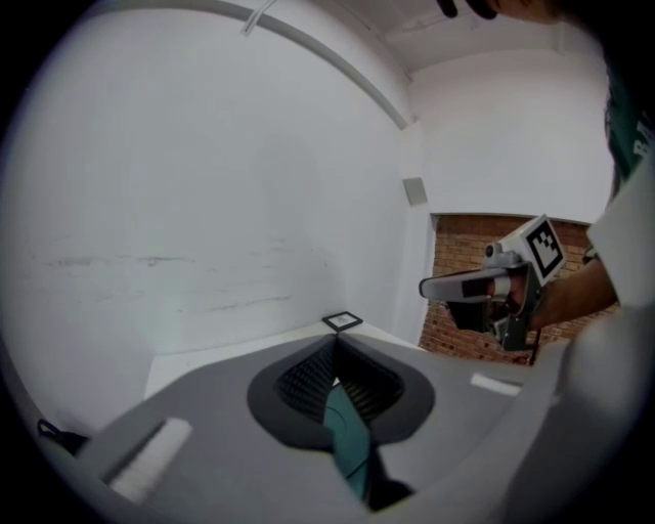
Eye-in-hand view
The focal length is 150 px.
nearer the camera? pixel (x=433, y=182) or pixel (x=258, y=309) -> pixel (x=258, y=309)
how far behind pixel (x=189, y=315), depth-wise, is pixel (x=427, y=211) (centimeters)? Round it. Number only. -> 66
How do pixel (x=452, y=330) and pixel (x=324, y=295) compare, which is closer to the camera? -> pixel (x=324, y=295)
